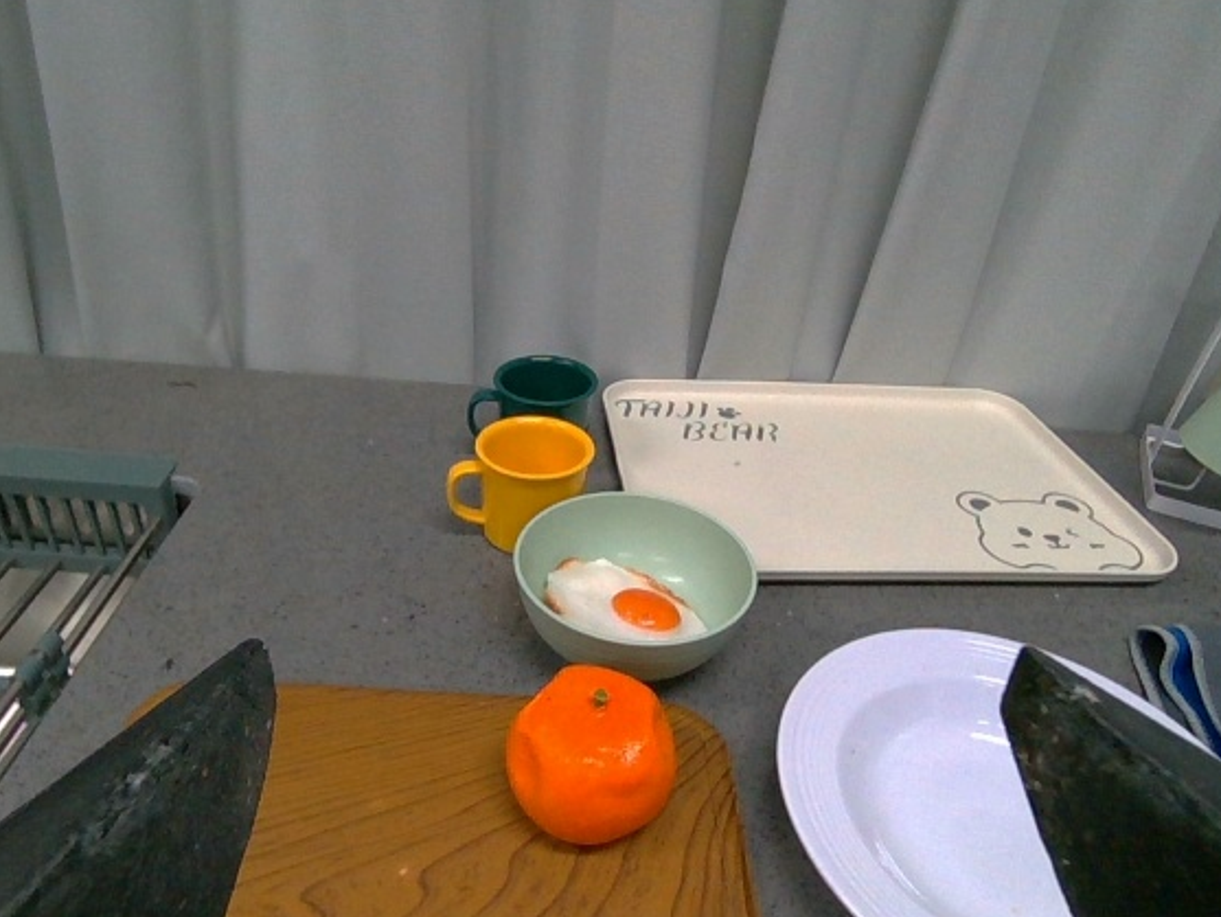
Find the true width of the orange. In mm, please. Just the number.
73
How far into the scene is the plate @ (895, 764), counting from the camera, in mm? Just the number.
434
